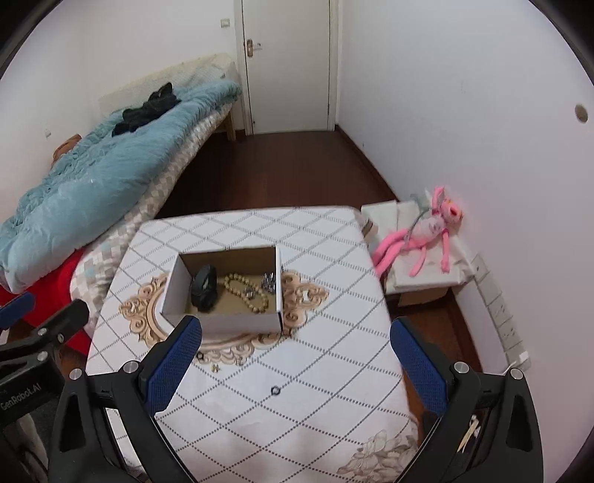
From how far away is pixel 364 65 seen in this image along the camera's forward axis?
1.15 m

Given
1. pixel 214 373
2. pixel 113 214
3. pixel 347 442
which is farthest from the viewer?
pixel 113 214

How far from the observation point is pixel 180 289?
349 mm

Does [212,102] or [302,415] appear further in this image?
[212,102]

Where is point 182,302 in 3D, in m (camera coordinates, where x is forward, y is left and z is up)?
(0.348, 0.192, -0.085)

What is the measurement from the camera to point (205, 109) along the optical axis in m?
1.12

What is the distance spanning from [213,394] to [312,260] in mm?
289

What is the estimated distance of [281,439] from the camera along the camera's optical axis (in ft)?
0.74

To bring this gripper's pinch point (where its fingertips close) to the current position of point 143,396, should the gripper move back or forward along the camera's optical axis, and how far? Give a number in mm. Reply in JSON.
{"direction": "back", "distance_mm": 77}

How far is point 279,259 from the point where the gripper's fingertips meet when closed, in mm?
216

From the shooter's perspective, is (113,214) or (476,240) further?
(476,240)

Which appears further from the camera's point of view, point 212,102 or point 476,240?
point 212,102

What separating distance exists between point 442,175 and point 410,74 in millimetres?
534

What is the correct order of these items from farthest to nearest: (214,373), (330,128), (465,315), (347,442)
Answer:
(330,128)
(465,315)
(214,373)
(347,442)

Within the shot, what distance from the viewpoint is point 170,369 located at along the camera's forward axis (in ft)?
0.23

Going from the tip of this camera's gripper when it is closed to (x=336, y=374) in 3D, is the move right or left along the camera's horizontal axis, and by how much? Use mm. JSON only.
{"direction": "right", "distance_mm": 56}

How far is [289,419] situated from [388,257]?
61.4 centimetres

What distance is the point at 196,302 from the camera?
0.34 metres

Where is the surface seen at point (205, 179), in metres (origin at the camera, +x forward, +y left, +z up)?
(1.504, 0.650, 0.524)

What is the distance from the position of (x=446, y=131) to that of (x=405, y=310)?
2.370ft

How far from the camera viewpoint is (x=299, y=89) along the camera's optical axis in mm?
1790

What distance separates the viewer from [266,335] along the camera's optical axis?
332 millimetres

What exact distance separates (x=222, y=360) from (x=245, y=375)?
0.04 metres

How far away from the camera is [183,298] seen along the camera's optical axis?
0.36 m

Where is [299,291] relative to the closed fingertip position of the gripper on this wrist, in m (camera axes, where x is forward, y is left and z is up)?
(0.255, -0.004, -0.029)

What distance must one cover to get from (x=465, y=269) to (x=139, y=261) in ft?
3.25

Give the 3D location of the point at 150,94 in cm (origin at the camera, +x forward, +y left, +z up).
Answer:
(141.1, 134.1, 146.0)
